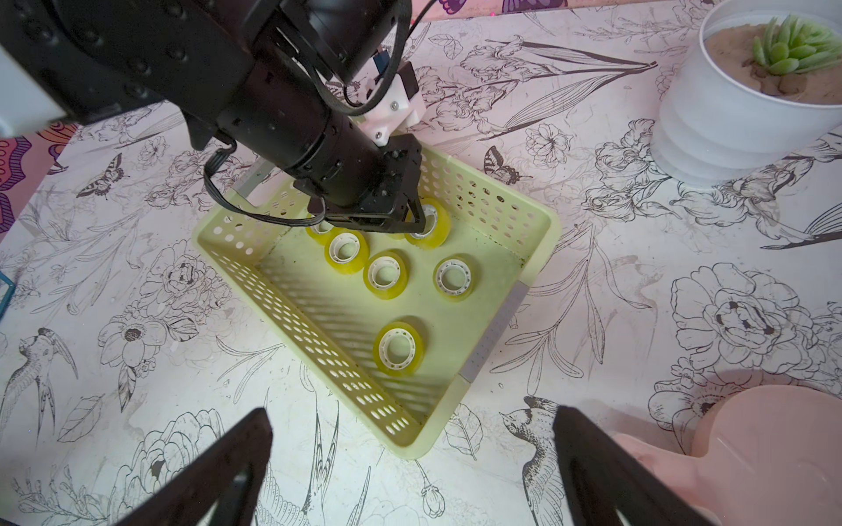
The lateral and vertical move bringing the gripper in line with the pink scoop at (761, 472) is 261 mm right and 145 mm down.
